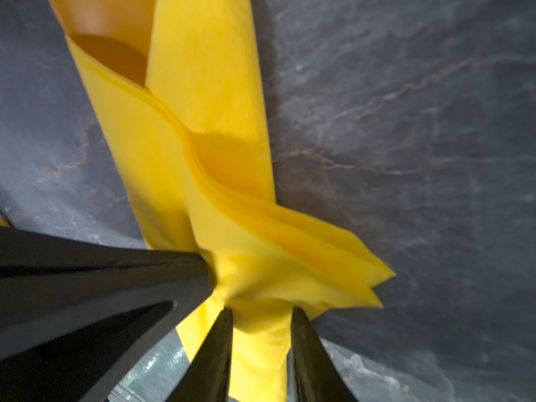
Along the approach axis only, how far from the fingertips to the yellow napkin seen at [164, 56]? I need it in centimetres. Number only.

1.3

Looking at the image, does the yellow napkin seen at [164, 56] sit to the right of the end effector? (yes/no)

no

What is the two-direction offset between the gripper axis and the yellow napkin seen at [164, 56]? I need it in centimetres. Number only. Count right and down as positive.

(-2.6, -9.1)

